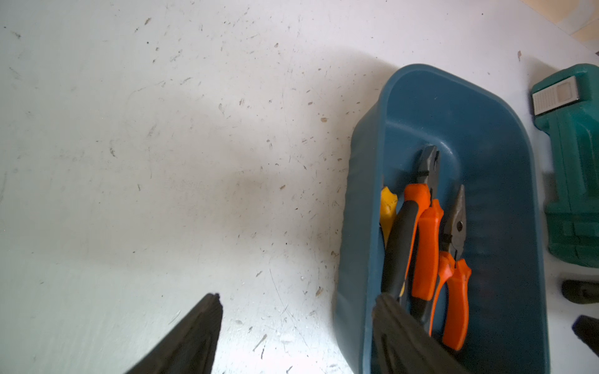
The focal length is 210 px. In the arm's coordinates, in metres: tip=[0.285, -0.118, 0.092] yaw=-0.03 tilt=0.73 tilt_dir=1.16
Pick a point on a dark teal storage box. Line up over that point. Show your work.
Dark teal storage box: at (431, 108)
Where the gripper would land: (267, 271)
Offset right in the image: about 0.151 m
Offset up in the image: about 0.141 m
Image right, in the arm's axes = (cos(yaw), sin(yaw)) = (cos(-0.03), sin(-0.03)) = (1.000, -0.030)
Image up, in the arm's axes = (-sin(yaw), cos(yaw)) = (0.030, 1.000)
Move = offset right * image right + offset up * image up = 0.151 * (1.000, -0.030) + 0.141 * (0.030, 1.000) = (0.155, 0.136) m
Goal = tip + move = (0.285, -0.118) + (0.155, 0.136) = (0.440, 0.018) m
Length of the move = sqrt(0.155^2 + 0.136^2) = 0.206 m
Lined up already (within 0.02 m)? 0.206 >= 0.02, so no
